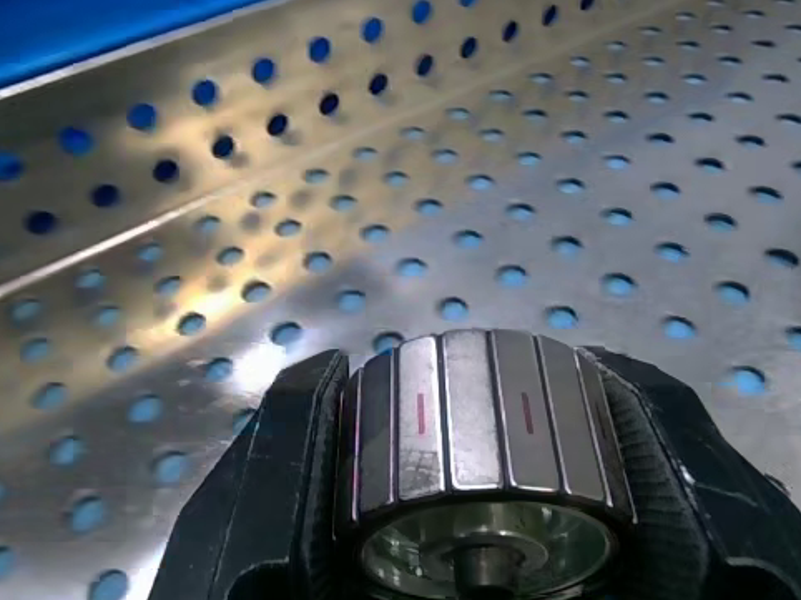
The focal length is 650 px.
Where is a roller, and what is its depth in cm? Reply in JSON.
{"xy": [474, 454], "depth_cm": 7.0}
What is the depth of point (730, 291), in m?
0.13
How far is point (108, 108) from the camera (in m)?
0.14
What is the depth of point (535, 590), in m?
0.08
